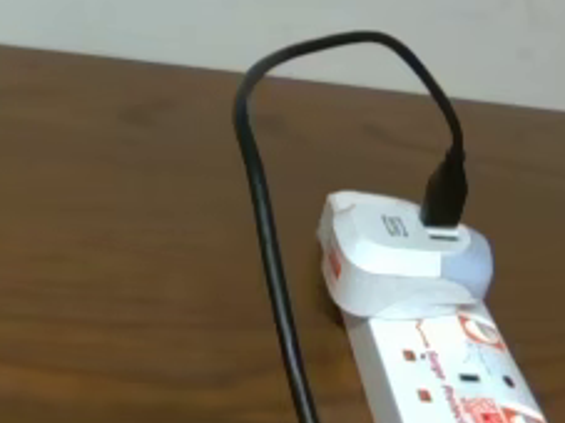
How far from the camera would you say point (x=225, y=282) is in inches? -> 15.4
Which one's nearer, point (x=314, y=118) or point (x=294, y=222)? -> point (x=294, y=222)
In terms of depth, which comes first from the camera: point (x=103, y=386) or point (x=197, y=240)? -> point (x=103, y=386)
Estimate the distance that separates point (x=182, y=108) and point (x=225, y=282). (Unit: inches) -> 7.4
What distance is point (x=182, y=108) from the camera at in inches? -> 21.4
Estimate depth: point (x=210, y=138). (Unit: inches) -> 20.2
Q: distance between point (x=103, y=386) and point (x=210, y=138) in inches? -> 8.9
